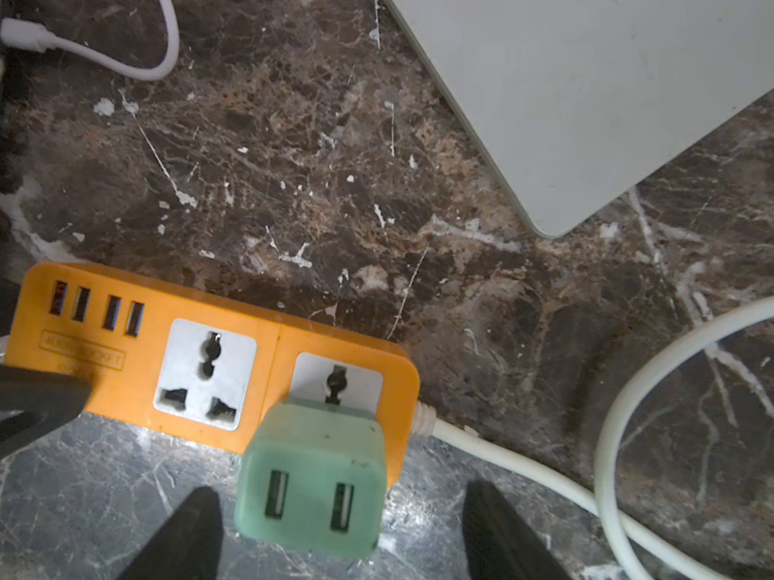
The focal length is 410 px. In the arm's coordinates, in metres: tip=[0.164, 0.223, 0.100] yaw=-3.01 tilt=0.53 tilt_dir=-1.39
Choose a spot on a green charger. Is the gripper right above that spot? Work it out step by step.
Green charger: pixel (314, 485)
Going straight down, the gripper lands at: (347, 473)
Offset right in the picture ≈ -0.008 m
Offset up in the picture ≈ -0.003 m
Picture right, in the arm's axes = (cos(yaw), sin(yaw)) = (cos(-3.01), sin(-3.01)) = (-0.991, -0.131)
Picture up, in the arm's axes = (-sin(yaw), cos(yaw)) = (0.131, -0.991)
Move = offset right · picture right + offset up · picture up = -0.008 · (-0.991, -0.131) + (-0.003) · (0.131, -0.991) = (0.008, 0.004) m
New position = tip + move = (0.164, 0.223) + (0.008, 0.004) = (0.172, 0.227) m
Distance to move = √(0.008² + 0.004²) = 0.009 m
Lined up (within 0.02 m)? 0.009 < 0.02, so yes
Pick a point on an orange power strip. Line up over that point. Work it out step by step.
Orange power strip: pixel (271, 366)
Going straight down, the gripper lands at: (347, 473)
Offset right in the picture ≈ -0.029 m
Offset up in the picture ≈ 0.021 m
Picture right, in the arm's axes = (cos(yaw), sin(yaw)) = (cos(-3.01), sin(-3.01)) = (-0.991, -0.131)
Picture up, in the arm's axes = (-sin(yaw), cos(yaw)) = (0.131, -0.991)
Move = offset right · picture right + offset up · picture up = -0.029 · (-0.991, -0.131) + 0.021 · (0.131, -0.991) = (0.031, -0.017) m
New position = tip + move = (0.164, 0.223) + (0.031, -0.017) = (0.195, 0.206) m
Distance to move = √(0.031² + (-0.017)²) = 0.035 m
Lined up before moving (within 0.02 m)? 0.035 ≥ 0.02, so no
